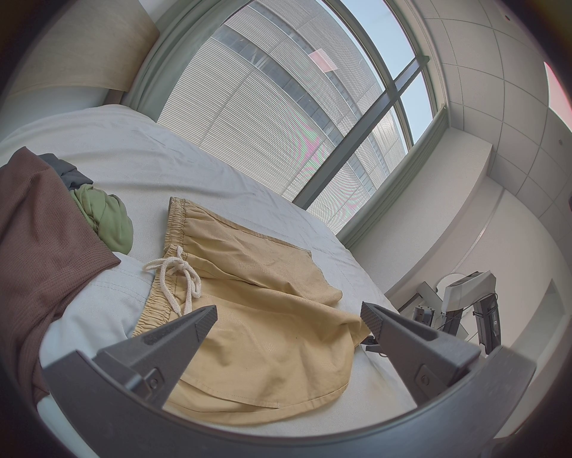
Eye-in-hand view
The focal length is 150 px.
Next: the spot at x=214, y=347 or the spot at x=418, y=271, which is closer to the camera?
(A) the spot at x=214, y=347
(B) the spot at x=418, y=271
Answer: A
Is it the spot at x=267, y=125 or the spot at x=290, y=150 that's closer to the camera?
(A) the spot at x=290, y=150
(B) the spot at x=267, y=125
Answer: B
distance from camera to the spot at x=422, y=234?
(A) 1.48 meters
(B) 0.52 meters
(C) 0.88 meters
(D) 2.48 meters
Answer: A
Please tell me the depth of the spot at x=249, y=156 as seen from the camera.
(A) 2.12 meters
(B) 1.11 meters
Answer: B
Where along the depth axis is the spot at x=376, y=207, counting from the camera?
(A) 0.70 meters
(B) 1.74 meters
(C) 1.10 meters
Answer: B
